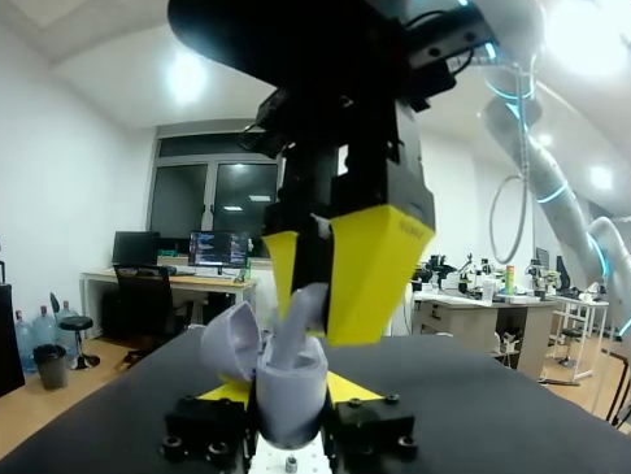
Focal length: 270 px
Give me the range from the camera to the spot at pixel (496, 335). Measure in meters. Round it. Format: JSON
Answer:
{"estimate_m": 1.38}
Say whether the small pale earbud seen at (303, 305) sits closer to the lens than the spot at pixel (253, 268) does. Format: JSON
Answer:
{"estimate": true}
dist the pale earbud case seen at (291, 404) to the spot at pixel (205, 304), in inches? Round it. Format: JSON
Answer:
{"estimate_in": 95}
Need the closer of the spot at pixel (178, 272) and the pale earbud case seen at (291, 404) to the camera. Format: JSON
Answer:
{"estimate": "pale earbud case seen at (291, 404)"}
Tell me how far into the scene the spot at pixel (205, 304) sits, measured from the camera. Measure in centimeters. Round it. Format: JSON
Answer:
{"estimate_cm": 221}
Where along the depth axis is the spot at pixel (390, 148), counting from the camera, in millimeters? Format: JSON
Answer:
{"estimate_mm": 68}
